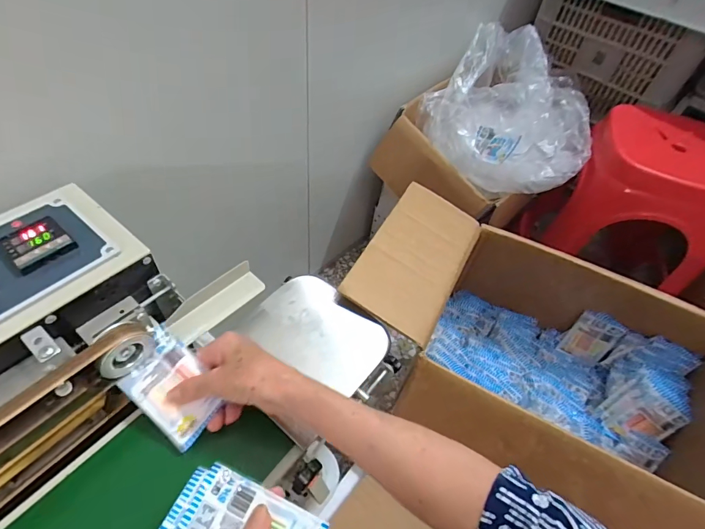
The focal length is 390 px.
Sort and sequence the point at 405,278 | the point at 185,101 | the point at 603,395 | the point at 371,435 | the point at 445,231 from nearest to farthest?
the point at 371,435 < the point at 405,278 < the point at 445,231 < the point at 603,395 < the point at 185,101

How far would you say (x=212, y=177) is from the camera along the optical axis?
2.541 feet

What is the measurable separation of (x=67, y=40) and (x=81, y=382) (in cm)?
59.3

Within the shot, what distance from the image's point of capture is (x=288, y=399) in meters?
0.320

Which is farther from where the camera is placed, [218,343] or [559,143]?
[559,143]

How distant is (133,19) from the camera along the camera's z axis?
2.201ft

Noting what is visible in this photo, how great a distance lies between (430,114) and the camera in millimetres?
815

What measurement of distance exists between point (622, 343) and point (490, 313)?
0.204 m

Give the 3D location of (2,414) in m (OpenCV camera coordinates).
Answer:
(-0.262, 0.112, 0.291)

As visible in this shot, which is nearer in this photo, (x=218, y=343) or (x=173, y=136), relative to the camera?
(x=218, y=343)

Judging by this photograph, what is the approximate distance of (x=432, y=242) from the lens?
556mm

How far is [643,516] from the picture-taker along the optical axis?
15.80 inches

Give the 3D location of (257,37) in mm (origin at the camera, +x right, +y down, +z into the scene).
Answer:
(-178, -423, 726)

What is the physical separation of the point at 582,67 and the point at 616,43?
0.082 metres

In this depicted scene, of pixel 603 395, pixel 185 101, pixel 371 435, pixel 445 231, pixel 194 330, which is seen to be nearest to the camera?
pixel 371 435

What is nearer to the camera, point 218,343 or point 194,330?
point 218,343

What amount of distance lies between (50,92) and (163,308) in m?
0.482

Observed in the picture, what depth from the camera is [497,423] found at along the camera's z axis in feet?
1.434

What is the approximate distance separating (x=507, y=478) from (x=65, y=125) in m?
0.800

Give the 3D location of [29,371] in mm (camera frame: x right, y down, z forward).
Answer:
(-264, 88, 318)

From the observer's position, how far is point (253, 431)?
421 millimetres

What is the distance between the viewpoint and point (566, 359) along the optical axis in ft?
2.229

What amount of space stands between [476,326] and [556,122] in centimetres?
46.2
